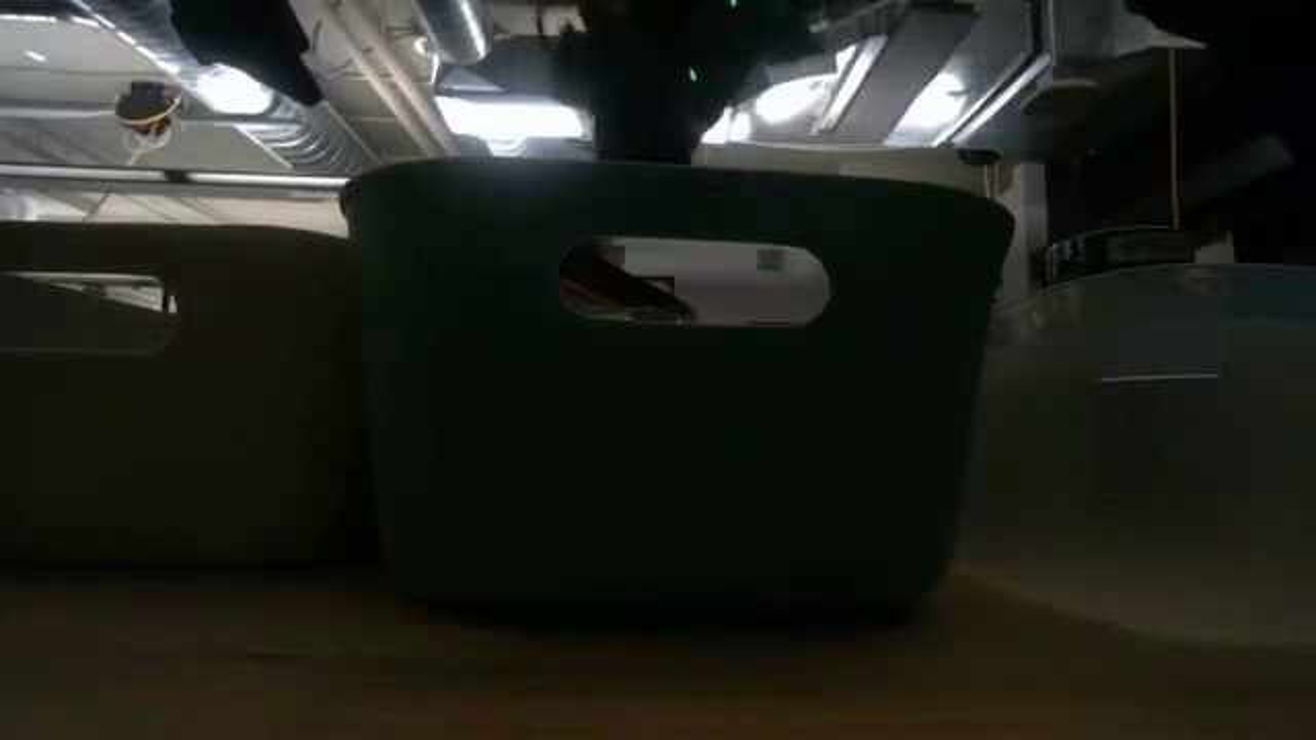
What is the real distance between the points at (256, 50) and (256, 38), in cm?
0.8
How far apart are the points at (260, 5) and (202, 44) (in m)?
0.09
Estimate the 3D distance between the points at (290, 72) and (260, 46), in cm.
2.2
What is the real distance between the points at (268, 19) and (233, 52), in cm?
7.0
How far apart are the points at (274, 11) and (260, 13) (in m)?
0.007
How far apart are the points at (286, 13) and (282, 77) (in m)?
0.06
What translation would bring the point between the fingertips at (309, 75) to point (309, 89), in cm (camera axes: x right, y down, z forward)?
-1.2, -0.2, 2.2
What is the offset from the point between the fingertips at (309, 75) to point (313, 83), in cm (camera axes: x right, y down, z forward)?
-1.0, -0.5, 2.3
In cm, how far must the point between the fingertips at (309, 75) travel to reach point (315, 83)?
2.6
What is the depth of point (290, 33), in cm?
33.3
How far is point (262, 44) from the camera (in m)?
0.38
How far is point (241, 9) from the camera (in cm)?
32.1
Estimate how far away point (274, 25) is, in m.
0.33
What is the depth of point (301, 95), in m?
0.38
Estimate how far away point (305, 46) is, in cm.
33.7
